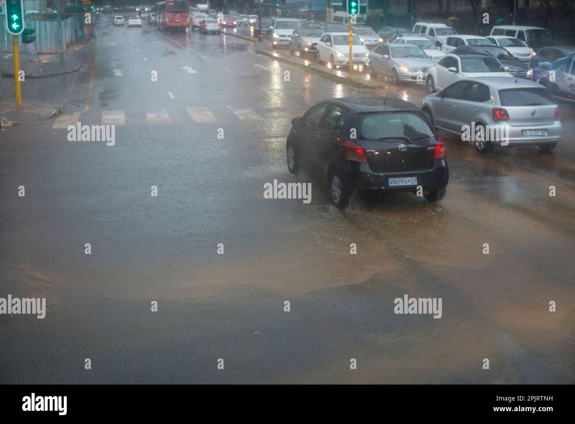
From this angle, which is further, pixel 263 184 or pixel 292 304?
pixel 263 184

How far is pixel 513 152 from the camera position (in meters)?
15.0

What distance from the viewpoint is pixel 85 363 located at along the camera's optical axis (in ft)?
19.3

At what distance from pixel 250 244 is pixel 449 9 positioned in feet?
207

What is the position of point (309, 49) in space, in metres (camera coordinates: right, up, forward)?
(1.25, 9.05, 38.94)

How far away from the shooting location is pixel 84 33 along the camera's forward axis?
61.0m

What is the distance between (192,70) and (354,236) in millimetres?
24591

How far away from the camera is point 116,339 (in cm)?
638

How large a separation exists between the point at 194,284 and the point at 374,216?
3593mm

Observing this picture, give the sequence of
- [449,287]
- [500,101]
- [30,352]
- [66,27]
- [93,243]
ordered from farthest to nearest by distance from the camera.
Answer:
1. [66,27]
2. [500,101]
3. [93,243]
4. [449,287]
5. [30,352]

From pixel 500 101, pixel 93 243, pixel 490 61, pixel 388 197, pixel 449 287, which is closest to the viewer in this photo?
pixel 449 287

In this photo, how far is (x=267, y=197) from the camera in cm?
1141

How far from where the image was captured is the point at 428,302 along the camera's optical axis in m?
7.09

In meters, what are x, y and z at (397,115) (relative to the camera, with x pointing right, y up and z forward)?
(1.67, 1.46, 10.60)

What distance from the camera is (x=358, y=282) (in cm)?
771

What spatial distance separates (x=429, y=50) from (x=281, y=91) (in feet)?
33.0

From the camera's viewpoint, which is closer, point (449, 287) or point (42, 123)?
point (449, 287)

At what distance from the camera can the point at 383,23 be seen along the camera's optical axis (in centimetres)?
7531

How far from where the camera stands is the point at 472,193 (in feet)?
37.8

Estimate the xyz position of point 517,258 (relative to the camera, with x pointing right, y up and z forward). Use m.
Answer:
(2.79, -0.56, 8.46)

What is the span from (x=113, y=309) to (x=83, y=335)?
2.04 ft

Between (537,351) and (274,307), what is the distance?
99.2 inches
